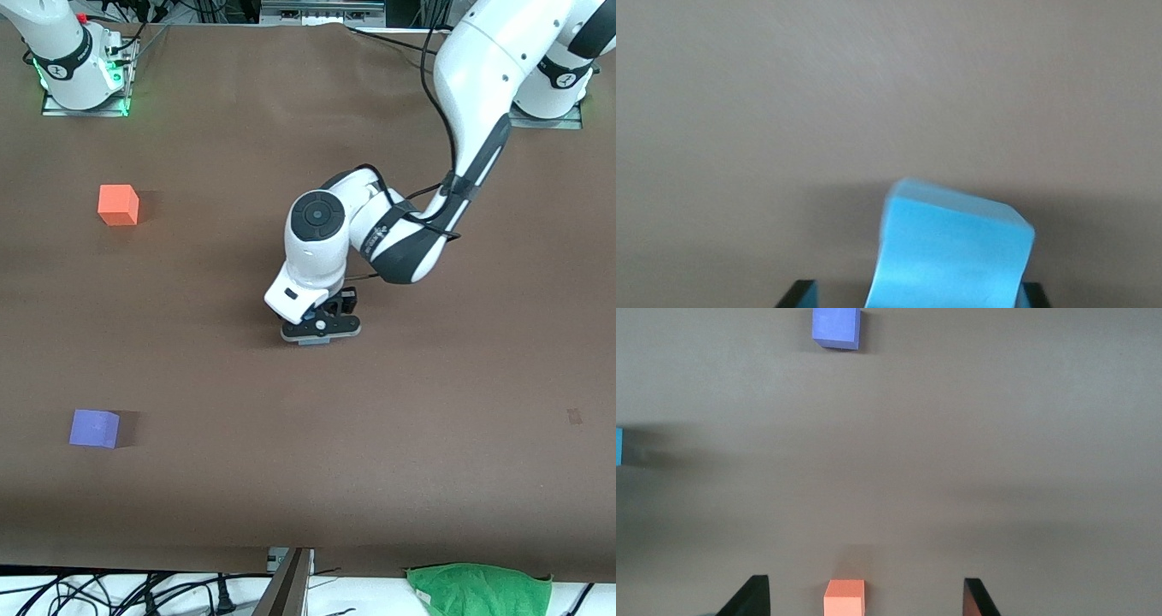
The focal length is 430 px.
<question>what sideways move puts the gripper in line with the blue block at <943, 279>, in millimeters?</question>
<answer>right by 10</answer>
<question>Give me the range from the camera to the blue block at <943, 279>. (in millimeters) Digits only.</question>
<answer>157</answer>
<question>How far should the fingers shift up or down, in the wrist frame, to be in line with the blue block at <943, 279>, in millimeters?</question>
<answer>up by 10</answer>
